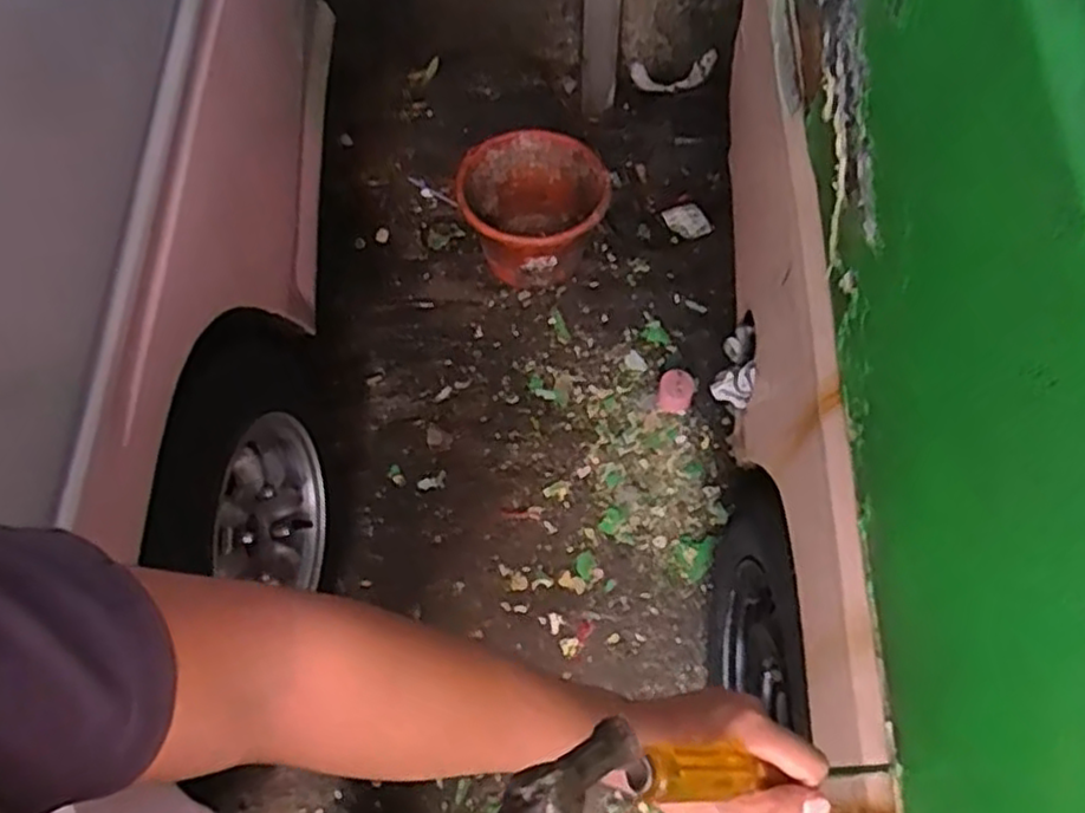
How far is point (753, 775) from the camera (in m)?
0.46
